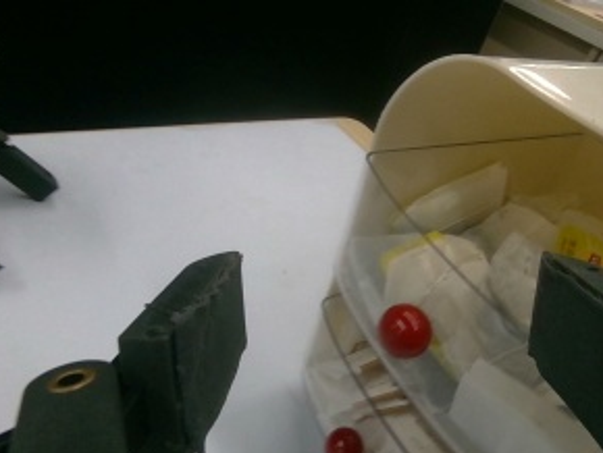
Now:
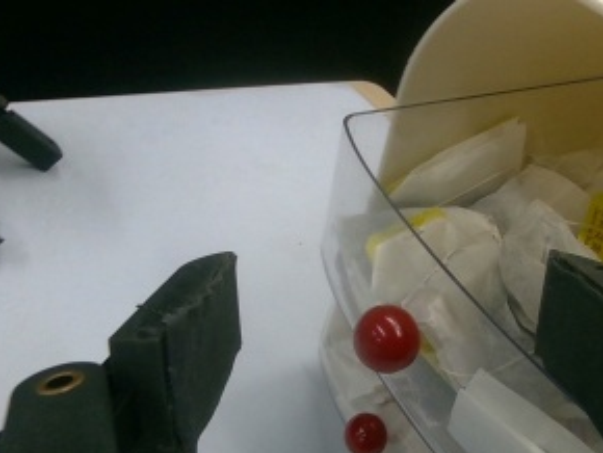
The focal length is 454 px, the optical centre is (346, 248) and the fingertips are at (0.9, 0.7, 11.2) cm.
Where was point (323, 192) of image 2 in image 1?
[306, 224]
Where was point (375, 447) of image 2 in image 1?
out of view
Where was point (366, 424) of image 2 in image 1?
[345, 438]
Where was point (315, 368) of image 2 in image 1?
[297, 389]
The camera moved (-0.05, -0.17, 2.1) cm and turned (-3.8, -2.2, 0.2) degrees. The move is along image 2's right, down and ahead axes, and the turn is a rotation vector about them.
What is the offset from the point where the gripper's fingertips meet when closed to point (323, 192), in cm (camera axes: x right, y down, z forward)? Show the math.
Same point in image 1: (306, 224)
Lens distortion: small
With the camera's turn undone = (306, 224) rotated by (3.8, 2.2, -0.2) degrees = (323, 194)
Parallax in y = 194 - 192 = 2 px, too small to triangulate
Depth by eye ≈ 37.5 cm
Right of the camera = (x - centre x) × depth / focal length = (323 - 346) × 37.5 / 454 = -1.9 cm
Down from the camera = (y - centre y) × depth / focal length = (192 - 248) × 37.5 / 454 = -4.6 cm
Offset = (right, down, depth) - fingertips = (-1.9, -4.6, 37.5) - (0.9, 0.7, 11.2) = (-2.8, -5.3, 26.3) cm
Between the fingers? no
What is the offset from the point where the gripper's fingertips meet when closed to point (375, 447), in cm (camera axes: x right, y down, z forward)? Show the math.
Same point in image 1: out of view, so can't triangulate
Depth by eye ≈ 17.6 cm
Right of the camera = (x - centre x) × depth / focal length = (375 - 346) × 17.6 / 454 = 1.1 cm
Down from the camera = (y - centre y) × depth / focal length = (447 - 248) × 17.6 / 454 = 7.7 cm
Offset = (right, down, depth) - fingertips = (1.1, 7.7, 17.6) - (0.9, 0.7, 11.2) = (0.2, 7.0, 6.4) cm
Between the fingers? no
